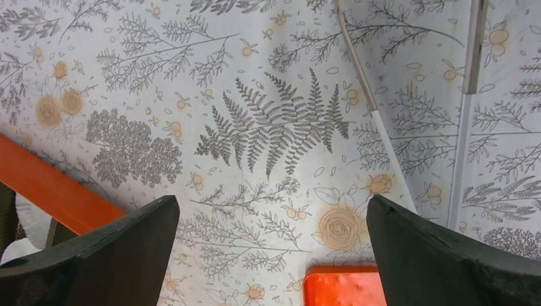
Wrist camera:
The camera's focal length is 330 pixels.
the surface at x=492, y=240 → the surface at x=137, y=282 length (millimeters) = 286
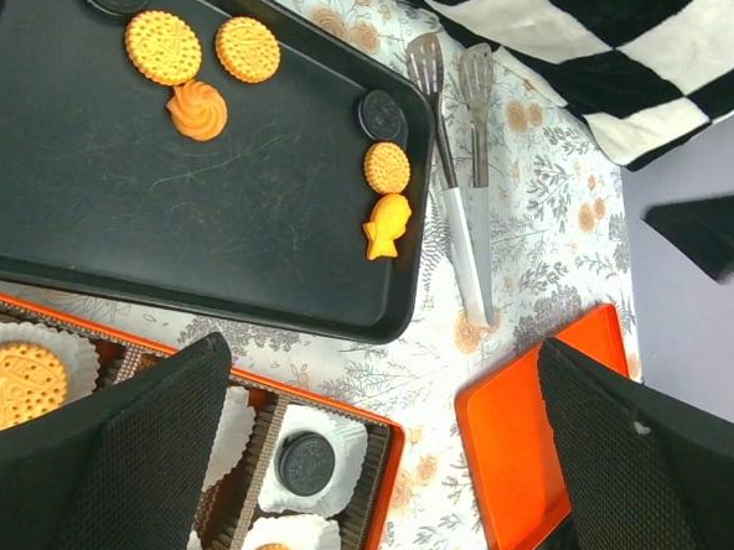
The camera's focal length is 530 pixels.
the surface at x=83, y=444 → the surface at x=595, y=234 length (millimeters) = 734
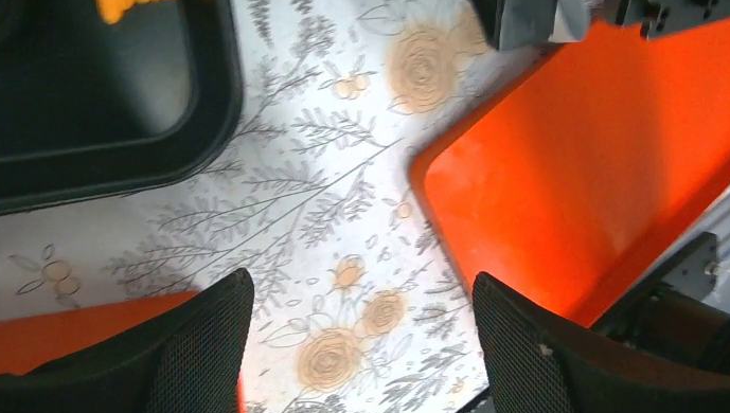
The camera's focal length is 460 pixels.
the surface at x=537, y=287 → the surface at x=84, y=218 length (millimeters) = 285
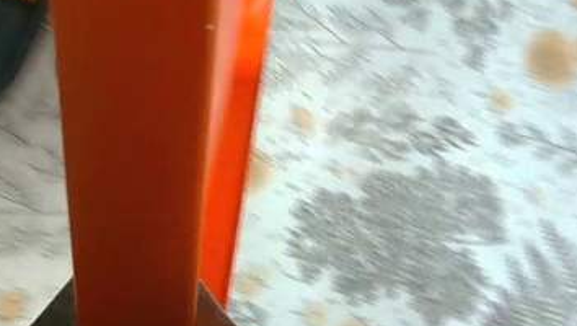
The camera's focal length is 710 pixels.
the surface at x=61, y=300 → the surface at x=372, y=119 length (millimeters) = 363
